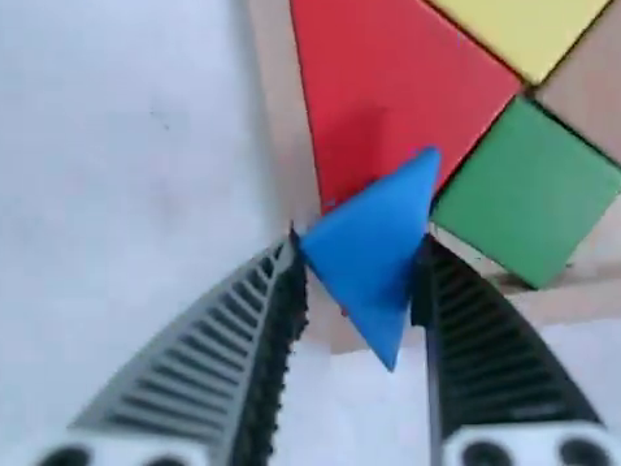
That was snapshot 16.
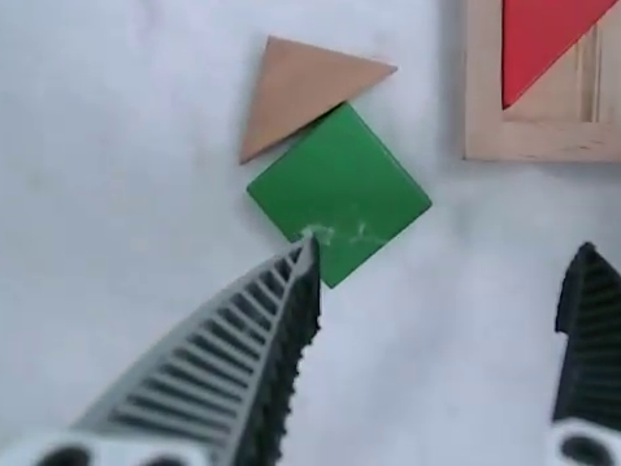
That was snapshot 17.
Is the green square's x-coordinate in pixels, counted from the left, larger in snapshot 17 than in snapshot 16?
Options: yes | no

no

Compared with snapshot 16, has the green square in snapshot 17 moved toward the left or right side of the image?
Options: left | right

left

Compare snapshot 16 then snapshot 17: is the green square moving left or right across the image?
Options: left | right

left

